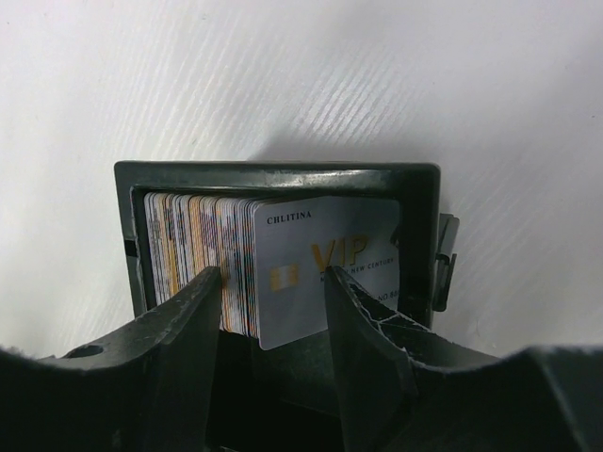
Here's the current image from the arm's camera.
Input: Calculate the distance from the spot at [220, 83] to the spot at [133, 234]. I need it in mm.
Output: 101 mm
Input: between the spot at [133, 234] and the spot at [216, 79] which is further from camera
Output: the spot at [216, 79]
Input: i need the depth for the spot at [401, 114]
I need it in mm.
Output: 186 mm
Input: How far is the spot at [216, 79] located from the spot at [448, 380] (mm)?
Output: 207 mm
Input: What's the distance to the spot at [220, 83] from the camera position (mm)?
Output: 217 mm
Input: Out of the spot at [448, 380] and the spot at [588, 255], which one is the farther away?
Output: the spot at [588, 255]
